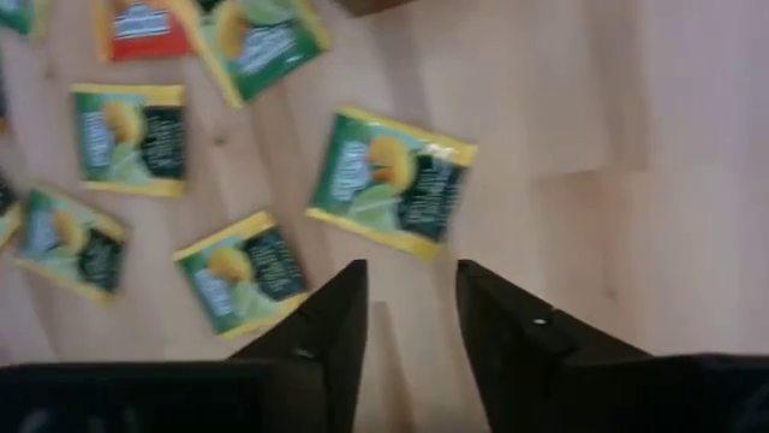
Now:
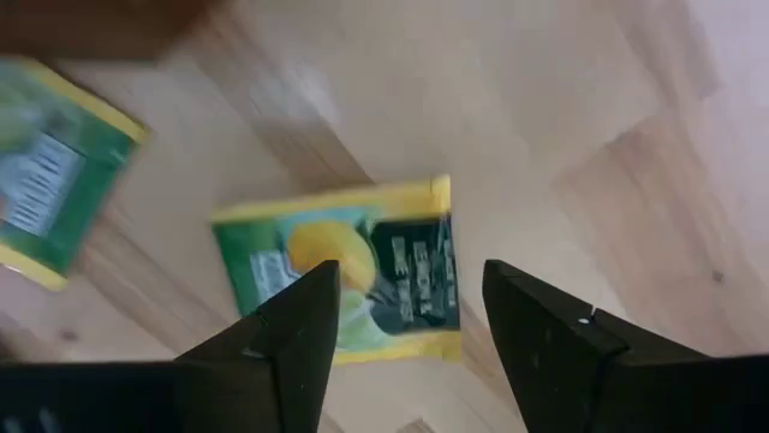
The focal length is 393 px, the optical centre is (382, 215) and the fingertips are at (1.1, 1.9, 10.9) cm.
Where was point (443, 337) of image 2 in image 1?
[427, 245]
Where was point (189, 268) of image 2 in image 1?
[309, 132]
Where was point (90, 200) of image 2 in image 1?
[281, 69]
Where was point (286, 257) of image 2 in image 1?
[367, 150]
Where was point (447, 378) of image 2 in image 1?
[422, 277]
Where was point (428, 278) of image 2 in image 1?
[437, 199]
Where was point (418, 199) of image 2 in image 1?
[450, 152]
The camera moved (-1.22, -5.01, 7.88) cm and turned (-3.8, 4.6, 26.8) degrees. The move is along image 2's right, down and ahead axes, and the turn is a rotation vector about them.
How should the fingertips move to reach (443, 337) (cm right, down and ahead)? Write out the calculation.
Match in image 1: (427, 245)
Lens distortion: small
Without the rotation = (427, 245) rotated by (3.8, -4.6, -26.8) degrees = (399, 204)
Shift in y = 204 - 337 = -133 px
Pixels from centre = 204 - 215 = -11 px
Depth = (focal length * move down - pixels from centre * move ahead) / shift = (393 * (-5.01) - (-11) * 7.88) / (-133) = (-1968.93 - (-86.68)) / (-133) = -1882.25 / (-133) = 14.2 cm
Right of the camera = (x - centre x) * depth / focal length = (443 - 382) * 14.2 / 393 = 2.2 cm
Down from the camera = (y - centre y) * depth / focal length = (337 - 215) * 14.2 / 393 = 4.4 cm
From the fingertips = (right, down, depth) - fingertips = (2.2, 4.4, 14.2) - (1.1, 1.9, 10.9) = (1.1, 2.5, 3.3) cm
Between the fingers? no
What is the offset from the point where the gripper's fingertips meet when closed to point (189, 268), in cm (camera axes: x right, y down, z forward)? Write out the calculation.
Match in image 1: (309, 132)
Lens distortion: small
Without the rotation = (309, 132) rotated by (3.8, -4.6, -26.8) degrees = (239, 154)
Shift in y = 154 - 268 = -114 px
Pixels from centre = 154 - 215 = -61 px
Depth = (focal length * move down - pixels from centre * move ahead) / shift = (393 * (-5.01) - (-61) * 7.88) / (-114) = (-1968.93 - (-480.68)) / (-114) = -1488.25 / (-114) = 13.1 cm
Right of the camera = (x - centre x) * depth / focal length = (189 - 382) * 13.1 / 393 = -6.4 cm
Down from the camera = (y - centre y) * depth / focal length = (268 - 215) * 13.1 / 393 = 1.8 cm
From the fingertips = (right, down, depth) - fingertips = (-6.4, 1.8, 13.1) - (1.1, 1.9, 10.9) = (-7.5, -0.1, 2.2) cm
Between the fingers? no
